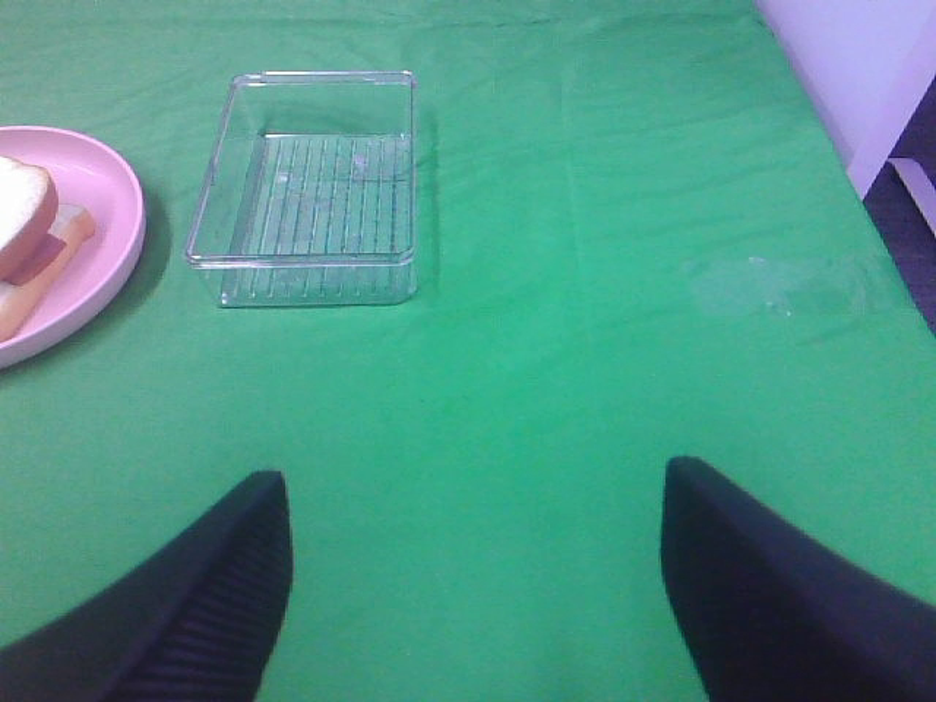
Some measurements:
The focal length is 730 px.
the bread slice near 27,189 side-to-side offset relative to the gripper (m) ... 0.254 to the left
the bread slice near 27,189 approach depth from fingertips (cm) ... 34.1
